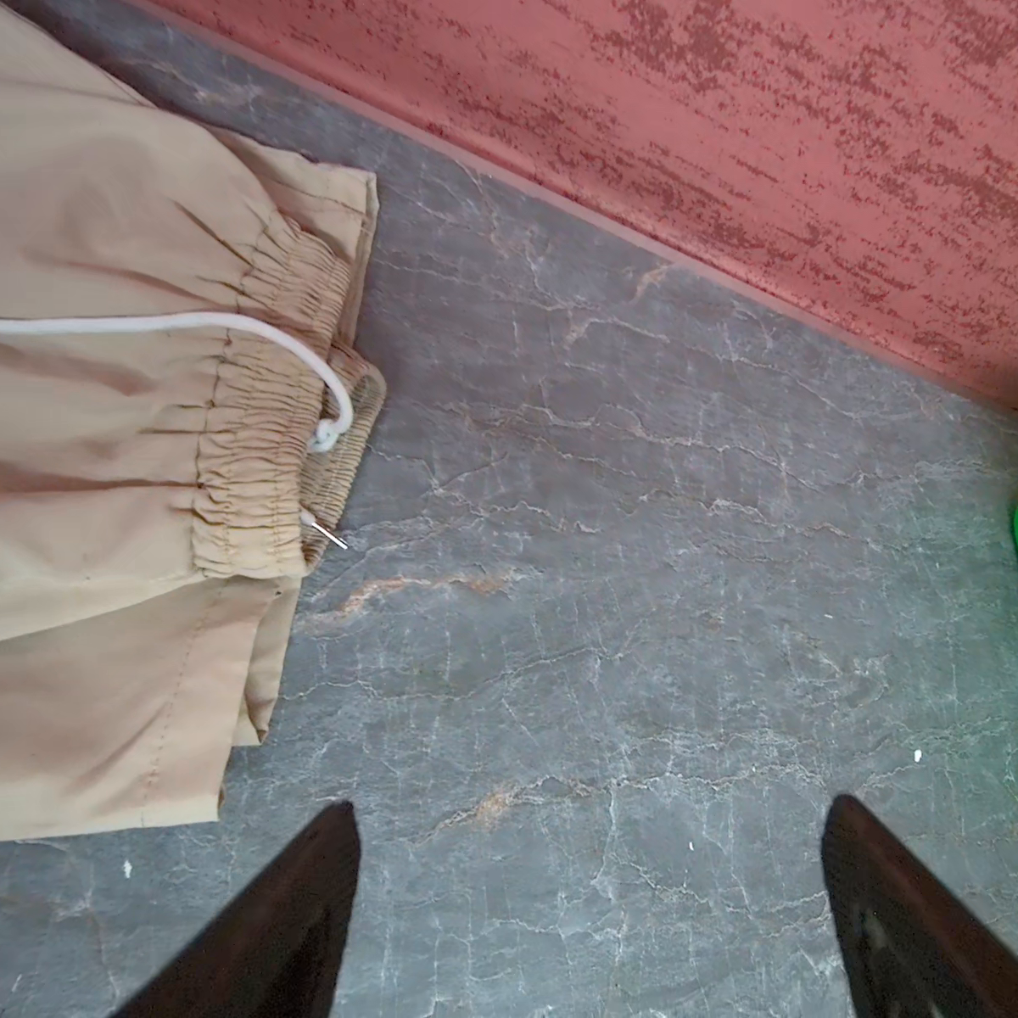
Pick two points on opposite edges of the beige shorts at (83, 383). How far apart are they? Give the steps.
True span ≈ 31.1 cm
Endpoints: (83, 59), (83, 833)
Span in pixels = 833 − 59 = 774 px
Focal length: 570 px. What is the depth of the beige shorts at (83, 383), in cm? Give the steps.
Depth = focal length × true span ÷ span in pixels = 570 × 31.1 ÷ 774 = 22.9 cm
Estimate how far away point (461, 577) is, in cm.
30.1
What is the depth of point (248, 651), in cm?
23.4
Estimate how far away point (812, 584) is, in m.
0.377
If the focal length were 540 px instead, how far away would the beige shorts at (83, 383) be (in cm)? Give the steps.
Depth = focal length × true span ÷ span in pixels = 540 × 31.1 ÷ 774 = 21.7 cm
